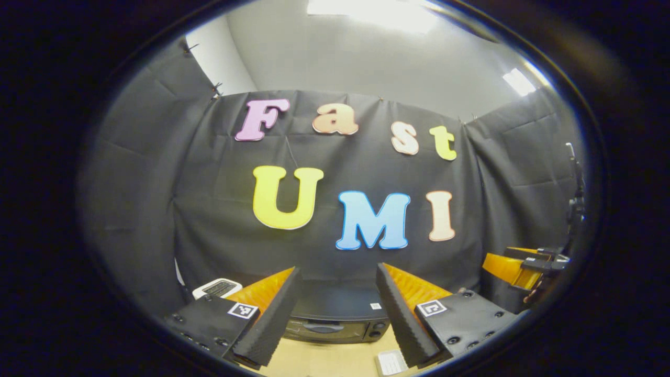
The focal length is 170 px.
**Check which of the surface at (362,300) and the surface at (326,179) is farther from the camera.**
surface at (326,179)

**Guess how far the surface at (450,131) is from the lens. Use cm. Digits only.**
90.2

**Give me the range from the camera to the surface at (369,176). Use cm. Digits only.**
80.6

**The surface at (261,200) to the surface at (394,222), how far? Use cm. Digits only.**
64.2

**What's the camera depth reading for the surface at (394,222)? Use cm. Digits only.**
76.2

**From where this photo was taken, how far away is the surface at (261,200)? Use cm. Digits only.**
73.0

**How far does the surface at (361,259) lie from the point of view of this shot? Use cm. Digits only.**
73.9

